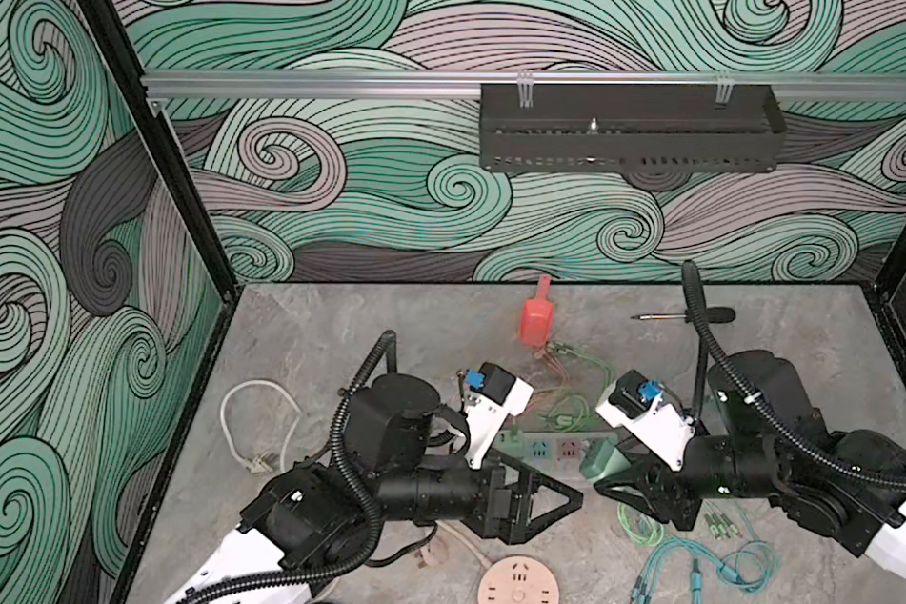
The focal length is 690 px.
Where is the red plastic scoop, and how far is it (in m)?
(539, 313), 1.180 m
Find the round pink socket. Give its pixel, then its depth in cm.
(519, 599), 85.5 cm
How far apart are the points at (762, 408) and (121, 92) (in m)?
0.94
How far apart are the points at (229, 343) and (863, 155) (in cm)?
106.6
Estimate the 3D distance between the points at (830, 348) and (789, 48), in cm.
48.5
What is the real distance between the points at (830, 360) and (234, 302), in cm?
102.3
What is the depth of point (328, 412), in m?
1.06
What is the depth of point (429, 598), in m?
0.88
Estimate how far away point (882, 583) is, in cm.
89.8
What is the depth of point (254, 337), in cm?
116.1
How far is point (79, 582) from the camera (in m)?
0.87
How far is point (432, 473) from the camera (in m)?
0.59
